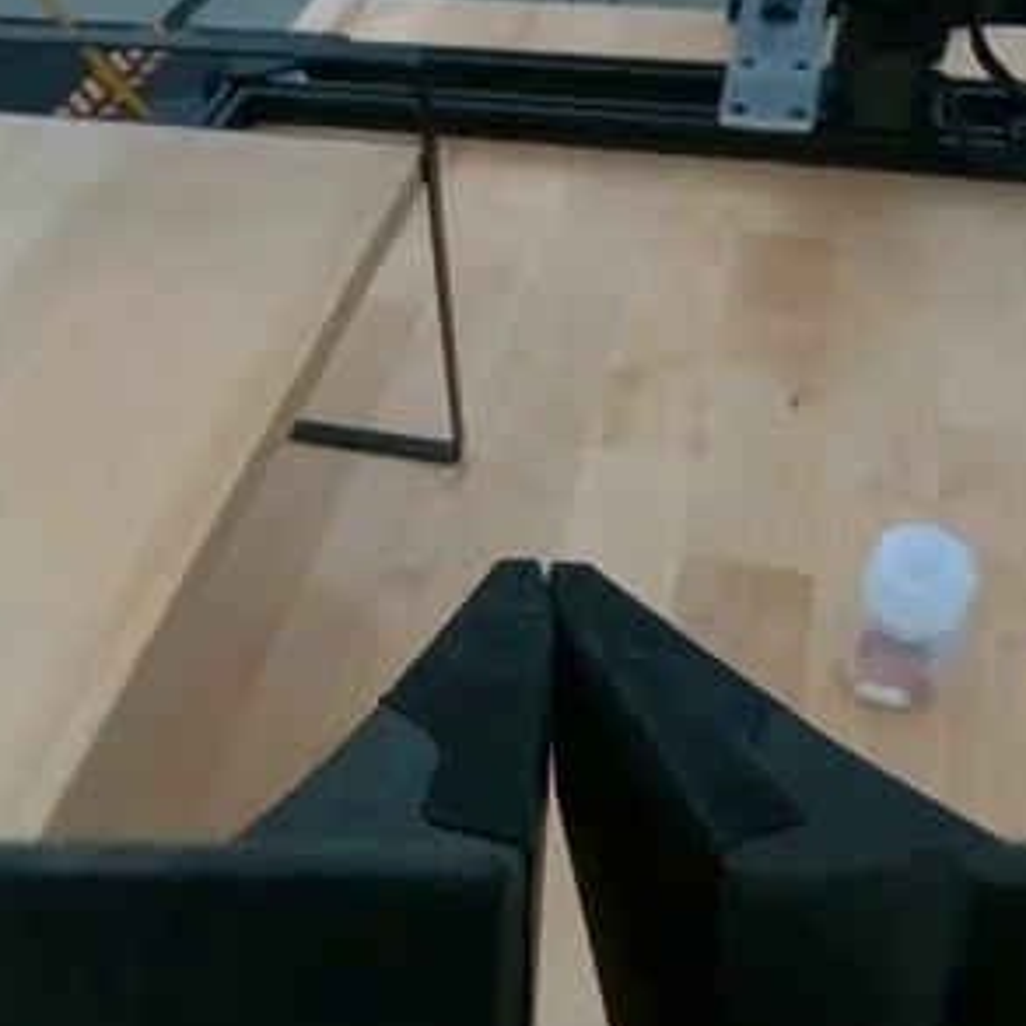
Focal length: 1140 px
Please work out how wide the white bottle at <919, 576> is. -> 0.031m.
